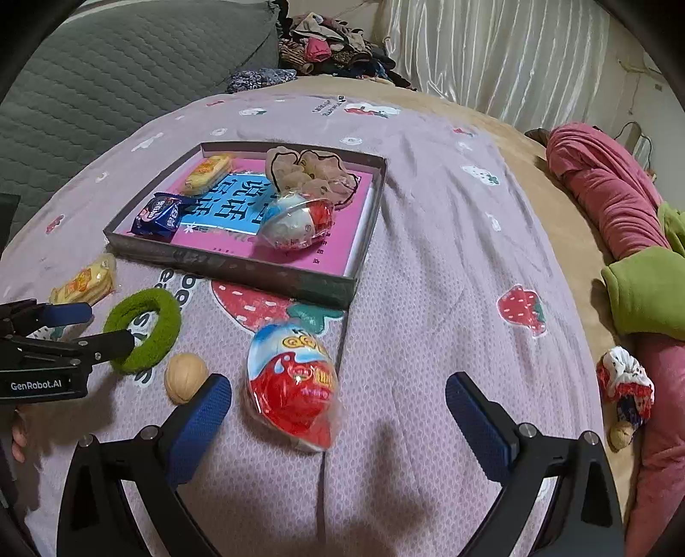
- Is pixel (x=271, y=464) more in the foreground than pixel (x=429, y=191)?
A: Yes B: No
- A
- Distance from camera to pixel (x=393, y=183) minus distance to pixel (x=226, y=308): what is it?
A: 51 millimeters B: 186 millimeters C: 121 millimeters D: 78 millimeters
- C
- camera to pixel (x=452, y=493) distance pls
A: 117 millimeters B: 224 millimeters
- A
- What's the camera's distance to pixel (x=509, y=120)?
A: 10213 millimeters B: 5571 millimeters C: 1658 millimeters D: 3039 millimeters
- C
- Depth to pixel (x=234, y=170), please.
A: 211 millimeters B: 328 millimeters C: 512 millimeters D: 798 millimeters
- B
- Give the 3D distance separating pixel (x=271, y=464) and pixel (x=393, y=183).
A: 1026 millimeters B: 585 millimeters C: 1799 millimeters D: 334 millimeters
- D
